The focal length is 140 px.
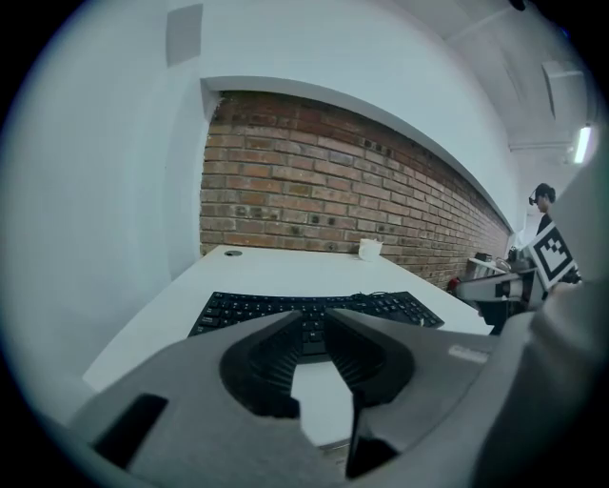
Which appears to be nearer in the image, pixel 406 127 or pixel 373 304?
pixel 373 304

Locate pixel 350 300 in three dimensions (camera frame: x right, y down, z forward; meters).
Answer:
(0.084, 0.113, 0.264)

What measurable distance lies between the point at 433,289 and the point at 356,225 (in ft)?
1.379

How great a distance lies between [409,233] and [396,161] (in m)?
0.415

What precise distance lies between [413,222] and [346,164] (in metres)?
0.533

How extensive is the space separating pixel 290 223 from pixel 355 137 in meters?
0.506

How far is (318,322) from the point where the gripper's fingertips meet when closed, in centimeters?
11.6

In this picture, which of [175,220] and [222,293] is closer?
[222,293]

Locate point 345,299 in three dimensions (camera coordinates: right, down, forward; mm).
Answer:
(75, 111, 265)

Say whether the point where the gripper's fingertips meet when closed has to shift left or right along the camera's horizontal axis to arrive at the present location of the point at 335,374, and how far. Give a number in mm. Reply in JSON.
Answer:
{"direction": "right", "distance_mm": 26}

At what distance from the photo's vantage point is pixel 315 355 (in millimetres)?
150

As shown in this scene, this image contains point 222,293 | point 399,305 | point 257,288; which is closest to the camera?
point 222,293

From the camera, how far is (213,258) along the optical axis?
1.390ft

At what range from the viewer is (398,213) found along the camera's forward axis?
708mm

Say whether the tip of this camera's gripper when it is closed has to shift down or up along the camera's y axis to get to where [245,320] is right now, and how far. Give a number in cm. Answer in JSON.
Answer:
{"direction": "down", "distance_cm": 5.9}

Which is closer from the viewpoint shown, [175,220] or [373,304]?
[373,304]

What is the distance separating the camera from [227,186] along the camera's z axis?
520mm

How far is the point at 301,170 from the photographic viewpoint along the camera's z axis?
0.564 meters

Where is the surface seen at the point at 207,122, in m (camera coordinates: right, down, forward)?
(-0.412, -0.498, 0.421)

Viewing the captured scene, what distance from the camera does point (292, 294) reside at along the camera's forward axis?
1.015ft

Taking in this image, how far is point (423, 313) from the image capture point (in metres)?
0.230

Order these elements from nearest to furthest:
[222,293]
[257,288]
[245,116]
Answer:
[222,293], [257,288], [245,116]

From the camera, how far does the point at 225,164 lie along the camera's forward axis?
496mm

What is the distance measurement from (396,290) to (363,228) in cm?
37.9

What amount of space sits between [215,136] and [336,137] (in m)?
0.520

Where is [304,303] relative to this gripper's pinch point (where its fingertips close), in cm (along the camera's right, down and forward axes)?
(-1.4, 5.4, 13.4)

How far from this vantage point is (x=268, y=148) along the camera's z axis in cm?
51.7
